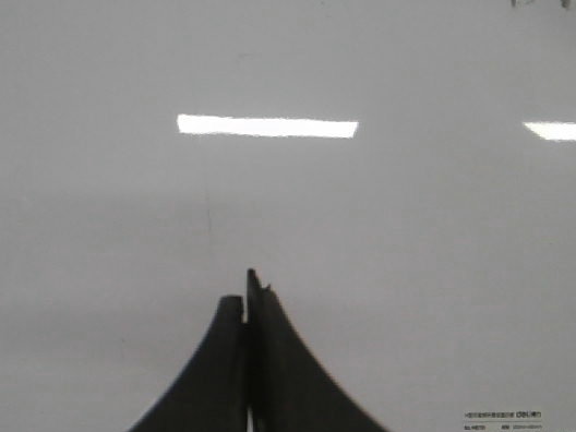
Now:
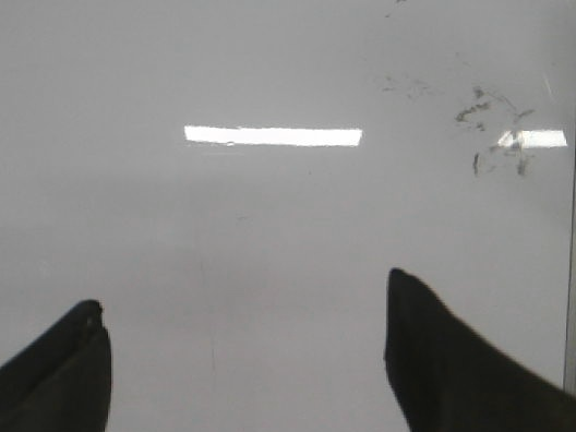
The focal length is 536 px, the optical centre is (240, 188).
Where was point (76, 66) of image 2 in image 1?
out of view
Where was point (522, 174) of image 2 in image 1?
[566, 6]
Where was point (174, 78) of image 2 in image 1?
out of view
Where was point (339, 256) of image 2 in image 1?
[357, 105]
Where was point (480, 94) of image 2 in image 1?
out of view
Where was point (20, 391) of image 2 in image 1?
on the gripper
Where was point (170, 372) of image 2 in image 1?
[162, 242]
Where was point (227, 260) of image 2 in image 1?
[226, 110]
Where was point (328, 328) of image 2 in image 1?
[345, 190]
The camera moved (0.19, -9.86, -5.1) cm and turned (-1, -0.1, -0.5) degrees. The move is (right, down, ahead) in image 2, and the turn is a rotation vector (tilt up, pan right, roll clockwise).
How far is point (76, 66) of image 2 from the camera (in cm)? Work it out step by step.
In image 1: out of view, so can't triangulate
Depth by eye: about 34.7 cm
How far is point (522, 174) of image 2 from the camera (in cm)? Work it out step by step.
In image 1: (566, 6)
Lens distortion: small
Without the rotation = (566, 6) rotated by (1, 0.1, 0.5) degrees = (571, -2)
Shift in y = -2 - 174 = -176 px
Pixels from centre = -2 - 188 = -190 px
Depth = (focal length * move down - pixels from centre * move ahead) / shift = (536 * (-9.86) - (-190) * (-5.1)) / (-176) = (-5284.96 - 969) / (-176) = -6253.96 / (-176) = 35.5 cm
